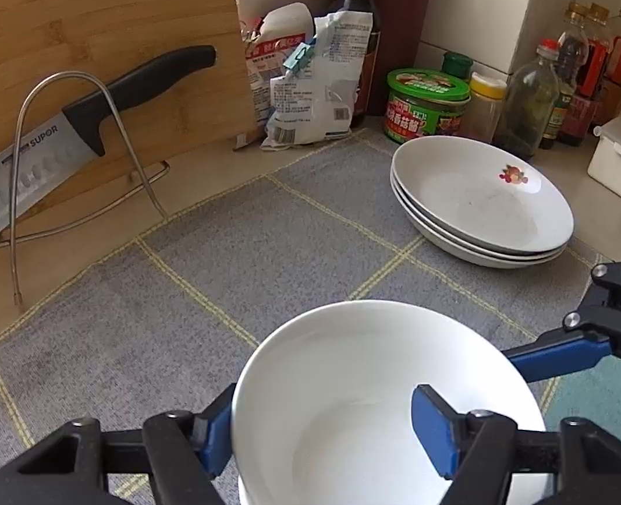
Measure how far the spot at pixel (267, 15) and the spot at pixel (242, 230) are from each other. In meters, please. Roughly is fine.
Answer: Around 0.29 m, point to point.
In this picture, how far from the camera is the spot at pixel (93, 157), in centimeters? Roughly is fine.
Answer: It's 29 cm away.
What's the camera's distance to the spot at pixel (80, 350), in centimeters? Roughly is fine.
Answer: Around 25 cm.
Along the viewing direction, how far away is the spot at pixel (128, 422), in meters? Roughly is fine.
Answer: Roughly 0.22 m from the viewpoint.
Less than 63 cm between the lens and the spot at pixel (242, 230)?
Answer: Yep.
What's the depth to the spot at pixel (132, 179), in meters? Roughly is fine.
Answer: 0.40 m or so.
